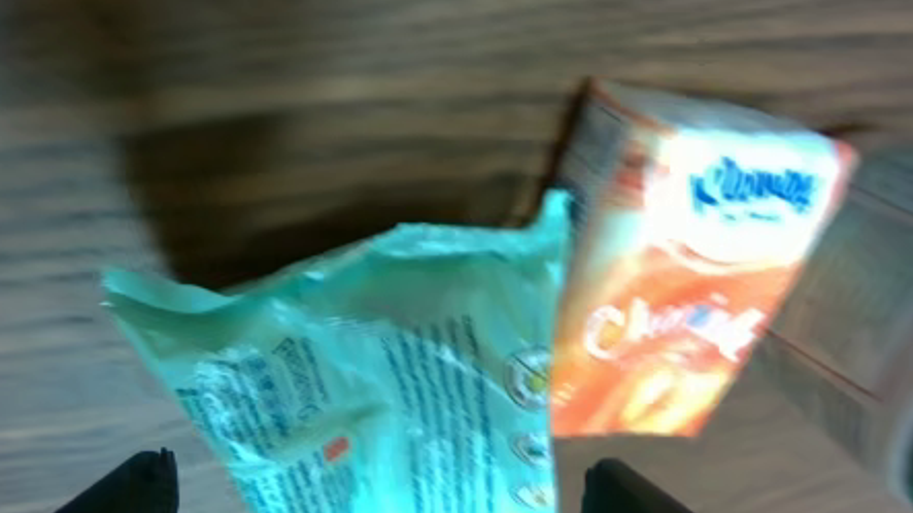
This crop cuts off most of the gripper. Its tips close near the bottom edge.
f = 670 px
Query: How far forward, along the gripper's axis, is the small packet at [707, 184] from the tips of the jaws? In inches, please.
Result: ~1.7 in
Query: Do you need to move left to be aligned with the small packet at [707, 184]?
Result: No
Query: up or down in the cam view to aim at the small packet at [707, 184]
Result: Up
